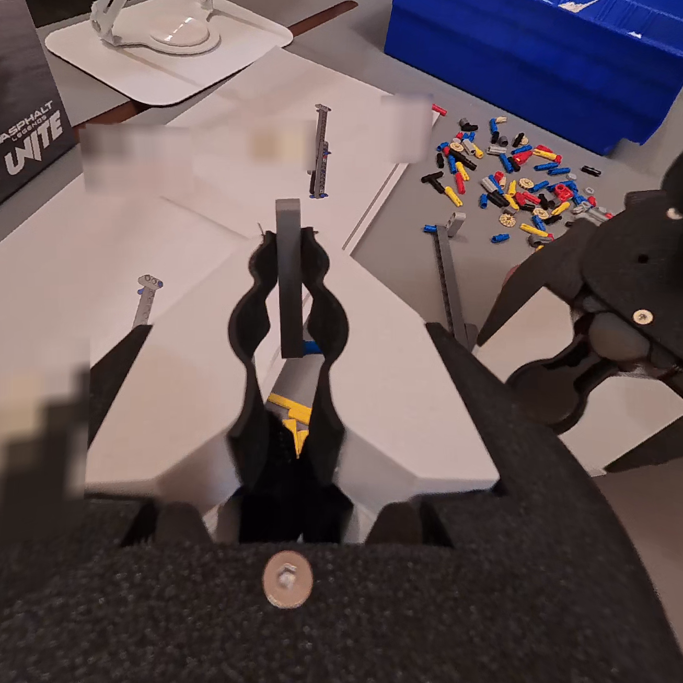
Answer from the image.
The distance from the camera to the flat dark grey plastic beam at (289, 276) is 13.8 centimeters.
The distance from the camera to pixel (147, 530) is 6.1 centimeters.
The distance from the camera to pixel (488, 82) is 43.3 centimeters.
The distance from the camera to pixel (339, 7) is 50.7 centimeters.
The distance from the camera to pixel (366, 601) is 5.3 centimeters.
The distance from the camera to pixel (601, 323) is 19.5 centimeters.
